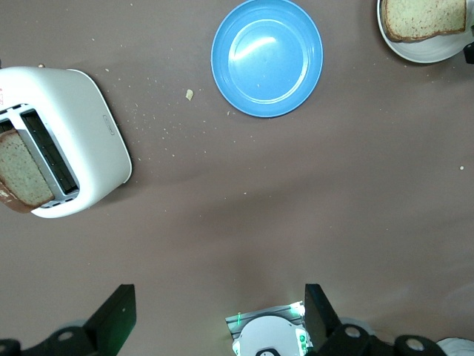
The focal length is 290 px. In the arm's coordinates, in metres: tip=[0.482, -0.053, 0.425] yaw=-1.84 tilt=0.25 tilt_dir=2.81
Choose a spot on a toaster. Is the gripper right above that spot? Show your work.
Toaster: at (56, 107)
Where the gripper would land: (236, 140)
Gap right in the picture: about -0.250 m
Gap up in the picture: about 0.083 m
Picture right, in the arm's axes = (cos(yaw), sin(yaw)) = (cos(-1.84), sin(-1.84)) = (-0.266, -0.964)
Picture up, in the arm's axes = (-sin(yaw), cos(yaw)) = (0.964, -0.266)
Move = gap right * picture right + gap up * picture up = -0.250 * (-0.266, -0.964) + 0.083 * (0.964, -0.266) = (0.147, 0.219) m
Target = tip + move = (0.482, -0.053) + (0.147, 0.219) = (0.629, 0.166) m
Length of the move = sqrt(0.147^2 + 0.219^2) = 0.264 m
Lined up (within 0.02 m)? 0.264 >= 0.02, so no
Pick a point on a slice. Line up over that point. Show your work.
Slice: at (25, 190)
Where the gripper would land: (236, 140)
Gap right in the picture: about -0.284 m
Gap up in the picture: about -0.021 m
Picture right, in the arm's axes = (cos(yaw), sin(yaw)) = (cos(-1.84), sin(-1.84)) = (-0.266, -0.964)
Picture up, in the arm's axes = (-sin(yaw), cos(yaw)) = (0.964, -0.266)
Move = gap right * picture right + gap up * picture up = -0.284 * (-0.266, -0.964) + (-0.021) * (0.964, -0.266) = (0.055, 0.279) m
Target = tip + move = (0.482, -0.053) + (0.055, 0.279) = (0.537, 0.226) m
Length of the move = sqrt(0.055^2 + 0.279^2) = 0.284 m
Lined up already (within 0.02 m)? 0.284 >= 0.02, so no
